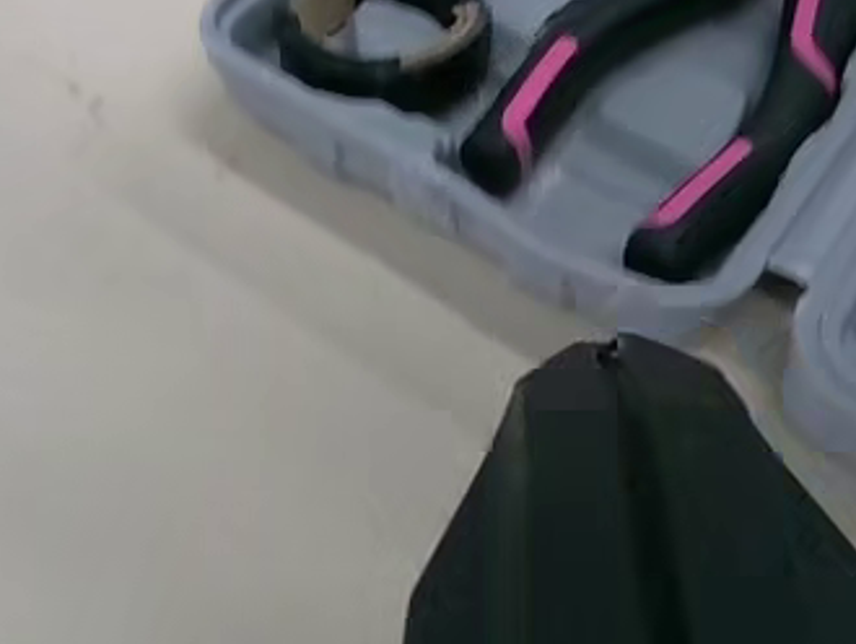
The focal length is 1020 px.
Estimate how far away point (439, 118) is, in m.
0.200
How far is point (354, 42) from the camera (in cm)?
20.8
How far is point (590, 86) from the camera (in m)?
0.205
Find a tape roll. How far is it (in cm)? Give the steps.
Location: (385, 68)
Endpoints: (273, 35), (491, 35)
Size in the image = 491 − 273 = 218 px
Physical size ≈ 4.3 cm
Depth = focal length × physical size / size in the image = 1020 × 4.3 / 218 = 20.1 cm
